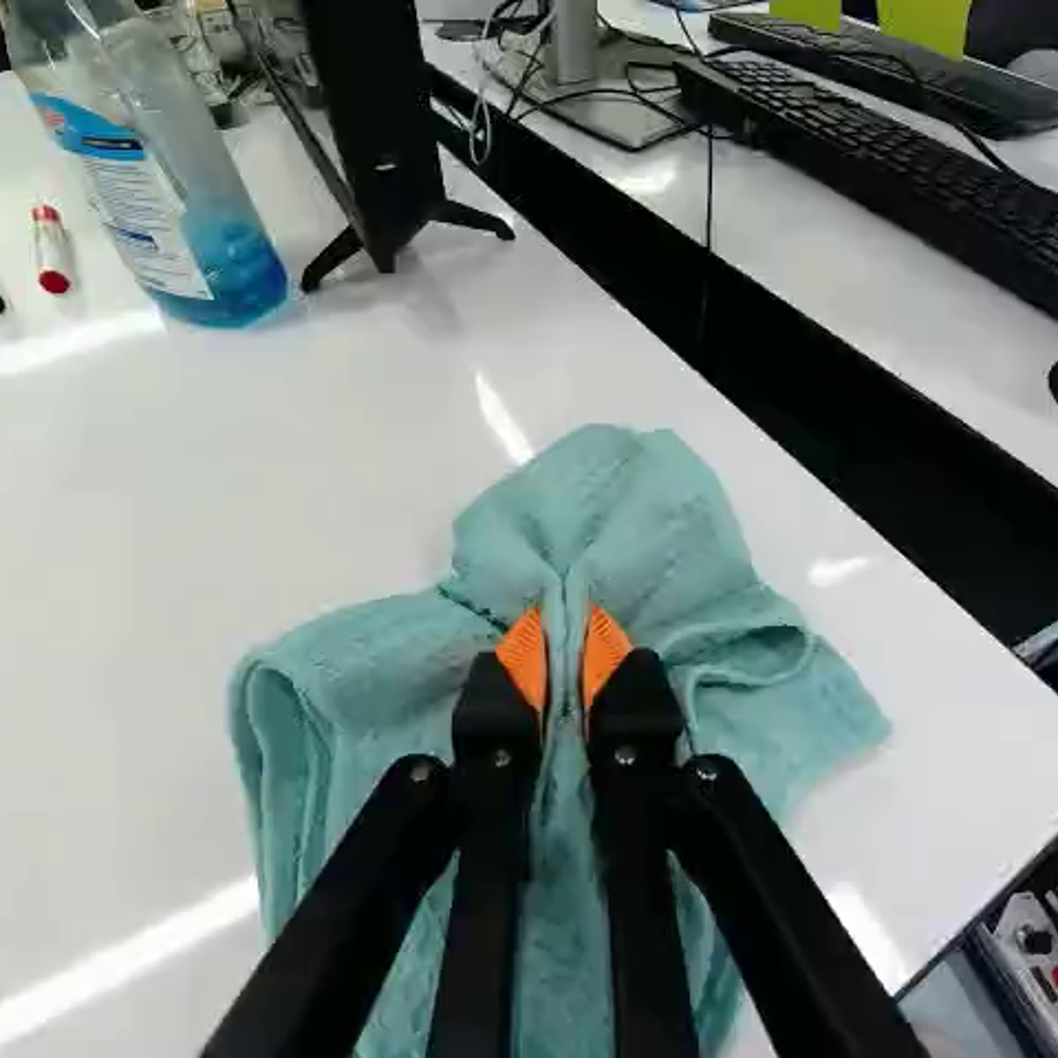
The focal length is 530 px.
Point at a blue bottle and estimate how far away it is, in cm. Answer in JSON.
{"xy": [111, 89], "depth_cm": 23.6}
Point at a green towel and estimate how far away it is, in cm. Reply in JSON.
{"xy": [371, 682], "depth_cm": 18.2}
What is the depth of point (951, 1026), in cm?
71.4
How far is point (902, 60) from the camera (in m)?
0.565
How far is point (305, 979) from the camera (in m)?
0.084
